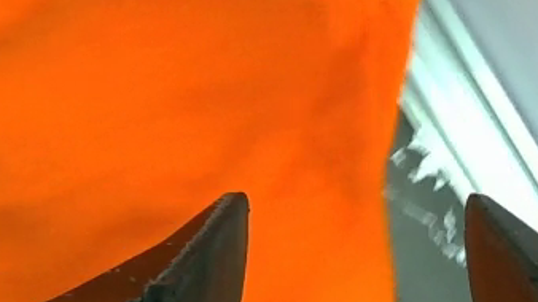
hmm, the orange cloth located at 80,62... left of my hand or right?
left
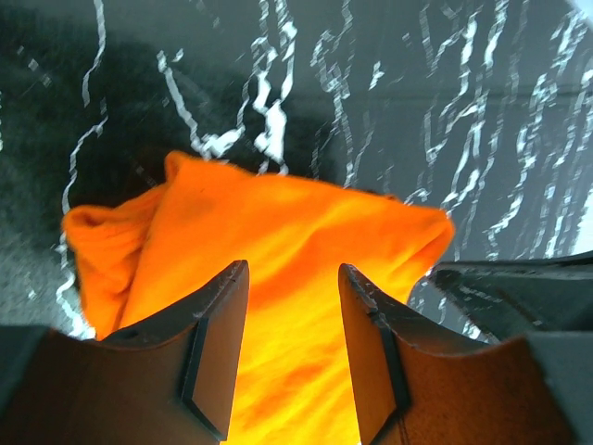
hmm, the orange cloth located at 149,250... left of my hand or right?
left
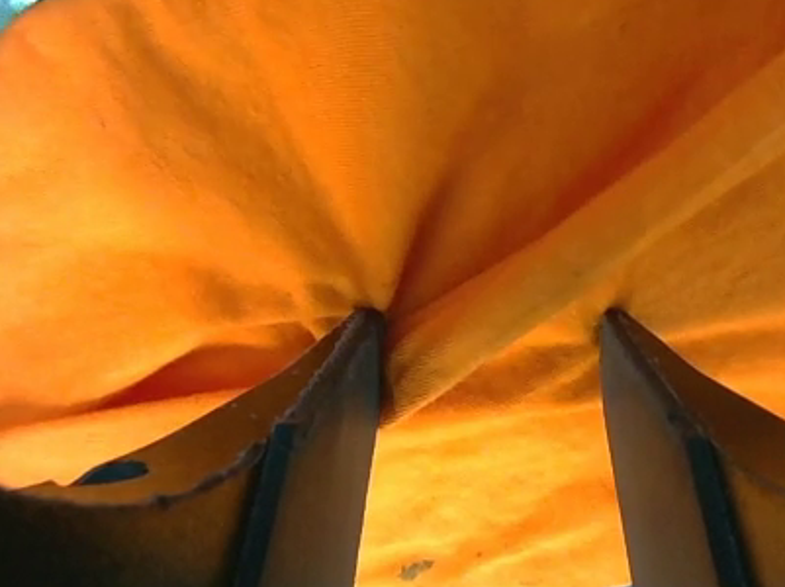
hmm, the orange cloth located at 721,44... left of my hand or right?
right
